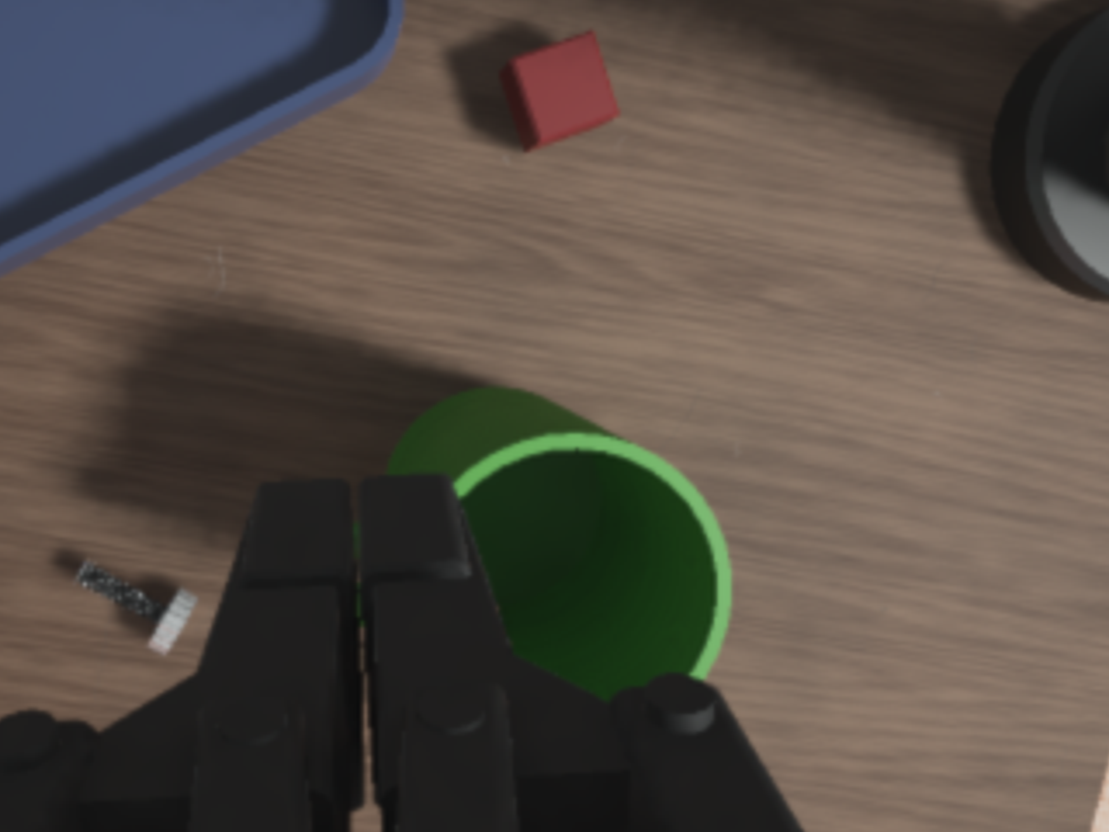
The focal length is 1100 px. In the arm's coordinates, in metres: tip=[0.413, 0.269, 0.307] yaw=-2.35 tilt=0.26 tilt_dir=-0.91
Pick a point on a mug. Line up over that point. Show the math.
Mug: pixel (580, 539)
Where the gripper would land: (343, 392)
Offset right in the picture ≈ 0.069 m
Offset up in the picture ≈ -0.049 m
Picture right, in the arm's axes = (cos(yaw), sin(yaw)) = (cos(-2.35), sin(-2.35)) = (-0.703, -0.711)
Picture up, in the arm's axes = (-sin(yaw), cos(yaw)) = (0.711, -0.703)
Move = offset right × picture right + offset up × picture up = 0.069 × (-0.703, -0.711) + (-0.049) × (0.711, -0.703) = (-0.083, -0.015) m
Target = tip + move = (0.413, 0.269) + (-0.083, -0.015) = (0.330, 0.254) m
Distance to move = √((-0.083)² + (-0.015)²) = 0.084 m
Lined up to begin with (within 0.02 m)? 0.084 ≥ 0.02, so no
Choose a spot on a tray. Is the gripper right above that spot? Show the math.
Tray: pixel (32, 15)
Where the gripper would land: (343, 392)
Offset right in the picture ≈ -0.081 m
Offset up in the picture ≈ 0.111 m
Picture right, in the arm's axes = (cos(yaw), sin(yaw)) = (cos(-2.35), sin(-2.35)) = (-0.703, -0.711)
Picture up, in the arm's axes = (-sin(yaw), cos(yaw)) = (0.711, -0.703)
Move = offset right × picture right + offset up × picture up = -0.081 × (-0.703, -0.711) + 0.111 × (0.711, -0.703) = (0.136, -0.020) m
Target = tip + move = (0.413, 0.269) + (0.136, -0.020) = (0.549, 0.249) m
Distance to move = √(0.136² + (-0.020)²) = 0.137 m
Lined up (within 0.02 m)? 0.137 ≥ 0.02, so no
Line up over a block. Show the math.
Block: pixel (559, 91)
Where the gripper would land: (343, 392)
Offset right in the picture ≈ 0.063 m
Offset up in the picture ≈ 0.080 m
Picture right, in the arm's axes = (cos(yaw), sin(yaw)) = (cos(-2.35), sin(-2.35)) = (-0.703, -0.711)
Picture up, in the arm's axes = (-sin(yaw), cos(yaw)) = (0.711, -0.703)
Move = offset right × picture right + offset up × picture up = 0.063 × (-0.703, -0.711) + 0.080 × (0.711, -0.703) = (0.013, -0.101) m
Target = tip + move = (0.413, 0.269) + (0.013, -0.101) = (0.426, 0.168) m
Distance to move = √(0.013² + (-0.101)²) = 0.102 m
Lined up to begin with (within 0.02 m)? 0.102 ≥ 0.02, so no
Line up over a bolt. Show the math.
Bolt: pixel (143, 604)
Where the gripper would land: (343, 392)
Offset right in the picture ≈ -0.063 m
Offset up in the picture ≈ -0.058 m
Picture right, in the arm's axes = (cos(yaw), sin(yaw)) = (cos(-2.35), sin(-2.35)) = (-0.703, -0.711)
Picture up, in the arm's axes = (-sin(yaw), cos(yaw)) = (0.711, -0.703)
Move = offset right × picture right + offset up × picture up = -0.063 × (-0.703, -0.711) + (-0.058) × (0.711, -0.703) = (0.003, 0.086) m
Target = tip + move = (0.413, 0.269) + (0.003, 0.086) = (0.416, 0.355) m
Distance to move = √(0.003² + 0.086²) = 0.086 m
Lined up to begin with (within 0.02 m)? 0.086 ≥ 0.02, so no
